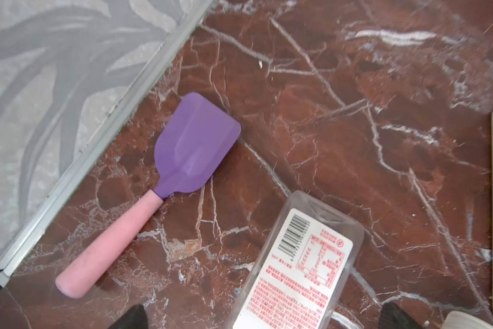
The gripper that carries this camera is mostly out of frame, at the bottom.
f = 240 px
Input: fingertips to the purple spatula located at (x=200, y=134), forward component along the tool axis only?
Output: 17.2 cm.
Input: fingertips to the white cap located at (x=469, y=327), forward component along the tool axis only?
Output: 4.8 cm.
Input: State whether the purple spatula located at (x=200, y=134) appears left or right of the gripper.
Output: Left.
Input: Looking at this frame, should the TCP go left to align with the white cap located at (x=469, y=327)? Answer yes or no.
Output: No.
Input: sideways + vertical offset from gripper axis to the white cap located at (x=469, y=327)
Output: Right: 14.7 cm / down: 7.7 cm.
